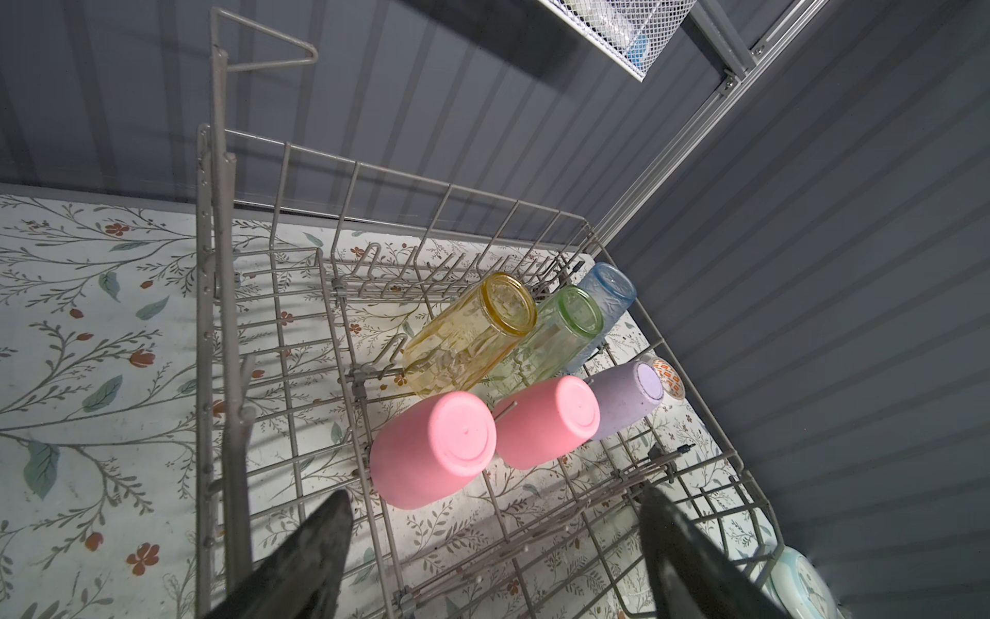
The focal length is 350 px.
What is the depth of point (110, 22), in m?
0.295
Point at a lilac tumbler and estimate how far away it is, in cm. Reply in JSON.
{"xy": [627, 388], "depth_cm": 41.5}
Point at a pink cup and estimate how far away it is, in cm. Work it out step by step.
Location: (434, 445)
Edges: (406, 410), (459, 490)
Size in pixels = sqrt((459 - 406)**2 + (490 - 410)**2) = 96 px
Actual size ~ 6.8 cm
Depth = focal length * actual size / size in pixels = 350 * 6.8 / 96 = 24.8 cm
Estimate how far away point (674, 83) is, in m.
0.627
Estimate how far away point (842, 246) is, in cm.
58.0
